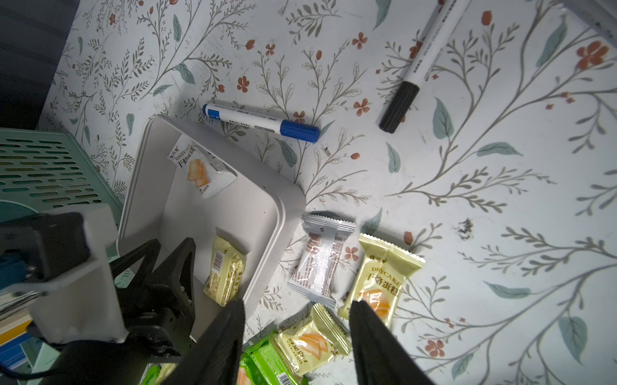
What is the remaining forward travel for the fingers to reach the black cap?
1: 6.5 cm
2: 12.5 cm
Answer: 2
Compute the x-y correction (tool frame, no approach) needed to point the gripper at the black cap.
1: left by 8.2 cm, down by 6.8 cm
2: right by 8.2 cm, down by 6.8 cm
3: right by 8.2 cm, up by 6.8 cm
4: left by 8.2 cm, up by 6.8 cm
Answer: 3
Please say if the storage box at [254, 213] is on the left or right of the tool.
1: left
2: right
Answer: 1
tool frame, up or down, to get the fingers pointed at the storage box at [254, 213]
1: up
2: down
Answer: 2
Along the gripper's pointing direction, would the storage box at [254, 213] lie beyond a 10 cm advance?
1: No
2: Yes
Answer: 2
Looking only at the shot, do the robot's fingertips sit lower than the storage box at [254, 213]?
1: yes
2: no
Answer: 1
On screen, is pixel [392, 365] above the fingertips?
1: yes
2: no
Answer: 2
